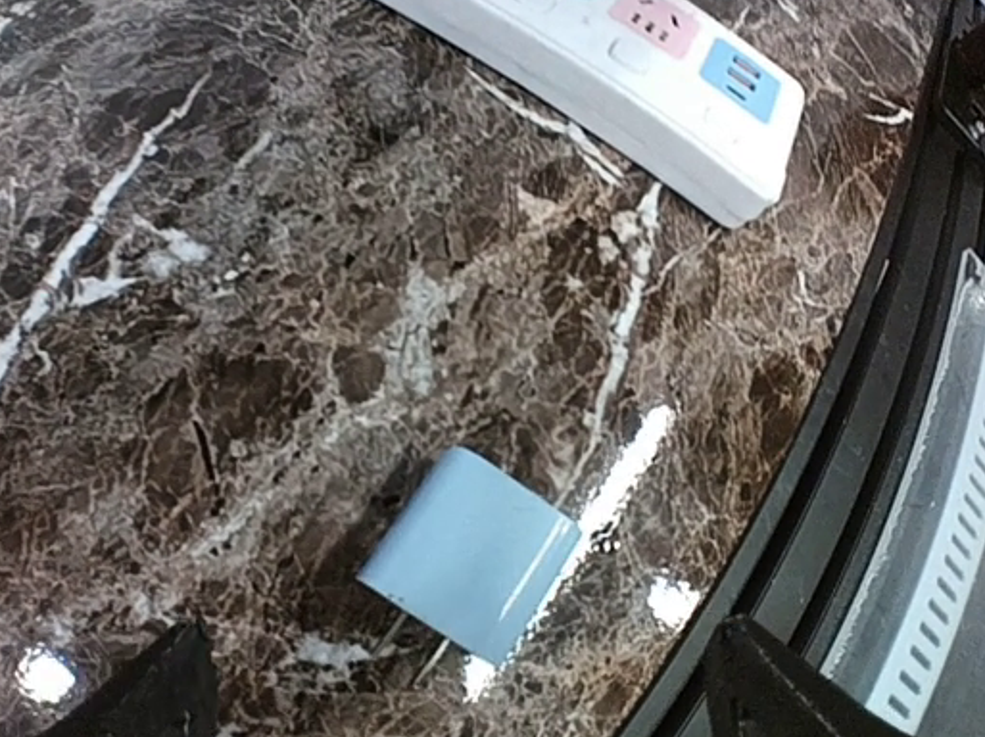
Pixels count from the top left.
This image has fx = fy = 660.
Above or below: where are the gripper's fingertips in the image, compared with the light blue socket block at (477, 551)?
In the image, the gripper's fingertips are below the light blue socket block at (477, 551).
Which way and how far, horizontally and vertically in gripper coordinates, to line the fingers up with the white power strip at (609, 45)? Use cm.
Shift 5.3 centimetres to the right and 8.7 centimetres up.
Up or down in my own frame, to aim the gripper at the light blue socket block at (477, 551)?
It's down.
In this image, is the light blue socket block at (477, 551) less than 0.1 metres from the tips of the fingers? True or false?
True.
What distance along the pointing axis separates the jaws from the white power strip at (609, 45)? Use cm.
About 18.0 centimetres along the axis.
